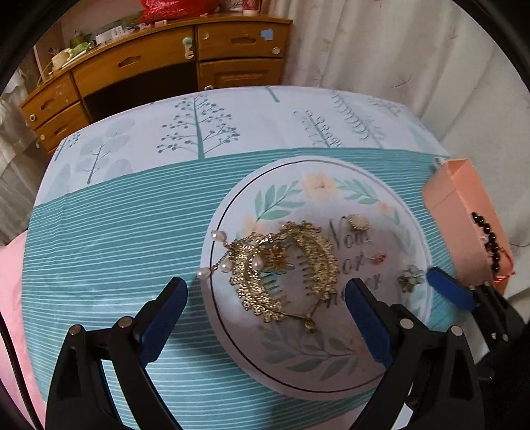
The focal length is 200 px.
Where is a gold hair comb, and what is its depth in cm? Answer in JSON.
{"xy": [254, 259], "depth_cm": 13.1}
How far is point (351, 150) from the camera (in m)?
0.198
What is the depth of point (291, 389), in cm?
9.8
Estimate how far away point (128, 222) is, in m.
0.137
